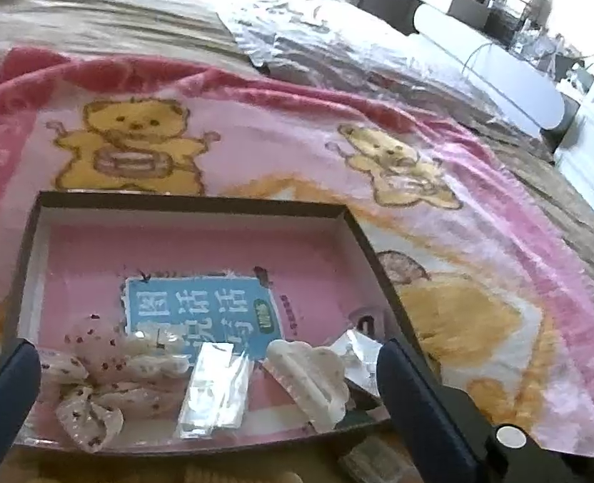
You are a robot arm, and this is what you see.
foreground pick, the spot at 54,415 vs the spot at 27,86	The spot at 54,415.
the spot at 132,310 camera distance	31.6 cm.
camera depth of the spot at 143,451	21.9 cm.
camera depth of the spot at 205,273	36.7 cm.
